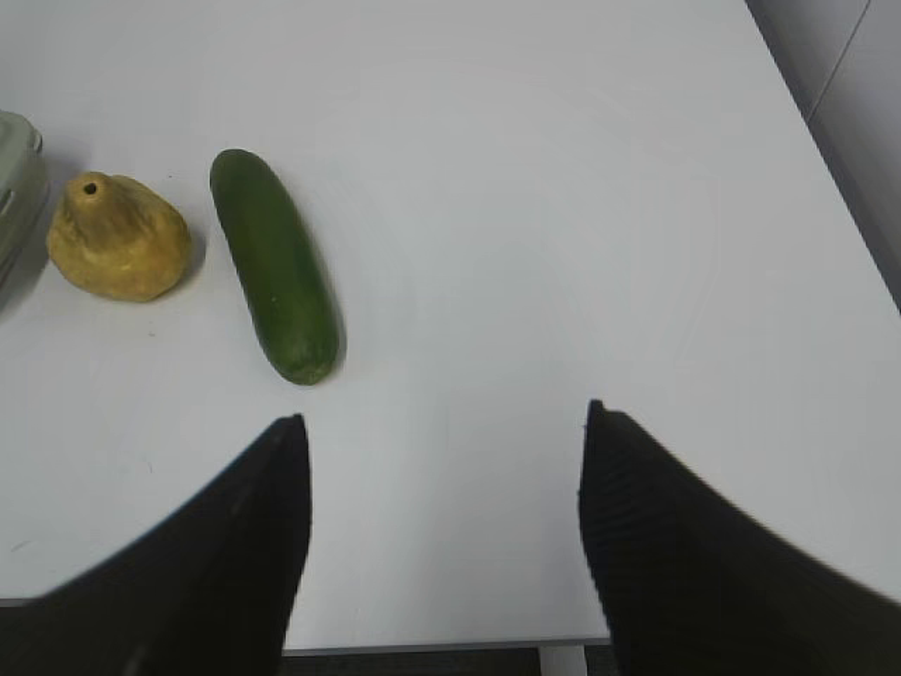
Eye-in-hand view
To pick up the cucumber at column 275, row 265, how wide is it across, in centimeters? roughly 4.5 cm
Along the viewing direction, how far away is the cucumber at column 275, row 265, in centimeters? Depth: 36.8 cm.
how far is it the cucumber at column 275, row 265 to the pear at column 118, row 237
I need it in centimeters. Straight line: 7.8 cm.
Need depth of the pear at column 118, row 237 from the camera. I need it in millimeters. It's roughly 356 mm from the lens.
